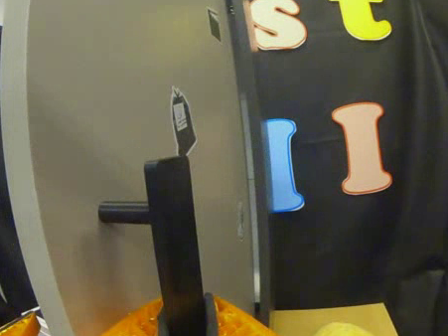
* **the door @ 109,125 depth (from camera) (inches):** 6
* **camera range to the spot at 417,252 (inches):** 35
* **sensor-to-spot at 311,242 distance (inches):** 38
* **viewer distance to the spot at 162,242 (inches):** 5
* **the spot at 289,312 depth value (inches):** 34
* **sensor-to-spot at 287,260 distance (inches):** 39
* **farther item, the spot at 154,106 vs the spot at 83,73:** spot at 154,106
